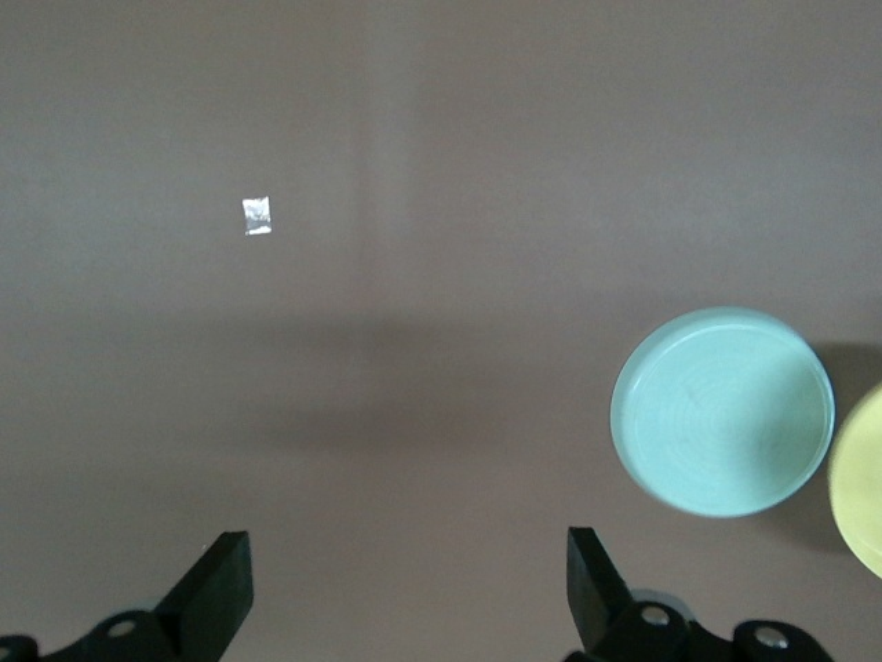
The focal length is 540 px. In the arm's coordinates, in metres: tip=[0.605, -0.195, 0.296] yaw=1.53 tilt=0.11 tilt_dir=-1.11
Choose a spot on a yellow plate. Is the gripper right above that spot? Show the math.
Yellow plate: at (852, 523)
Going straight down, the gripper lands at: (468, 358)
Error right in the image ≈ 0.284 m
Error up in the image ≈ -0.114 m
Image right, in the arm's axes = (cos(yaw), sin(yaw)) = (cos(1.53), sin(1.53)) = (0.041, 0.999)
Image up, in the arm's axes = (-sin(yaw), cos(yaw)) = (-0.999, 0.041)
Move = error right × image right + error up × image up = 0.284 × (0.041, 0.999) + (-0.114) × (-0.999, 0.041) = (0.126, 0.279) m
Target = tip + move = (0.605, -0.195) + (0.126, 0.279) = (0.731, 0.084) m
Length of the move = √(0.126² + 0.279²) = 0.306 m
Lined up (within 0.02 m)? 0.306 ≥ 0.02, so no
